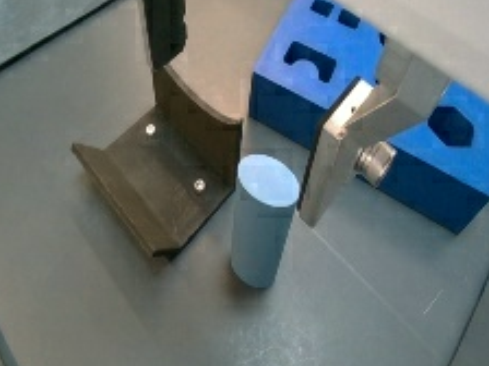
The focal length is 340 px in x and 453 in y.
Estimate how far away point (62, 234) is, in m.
0.318
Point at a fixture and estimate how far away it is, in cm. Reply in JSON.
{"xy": [162, 177], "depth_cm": 33.9}
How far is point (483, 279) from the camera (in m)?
0.303
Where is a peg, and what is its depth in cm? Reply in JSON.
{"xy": [265, 218], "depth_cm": 22.7}
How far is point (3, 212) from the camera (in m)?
0.327
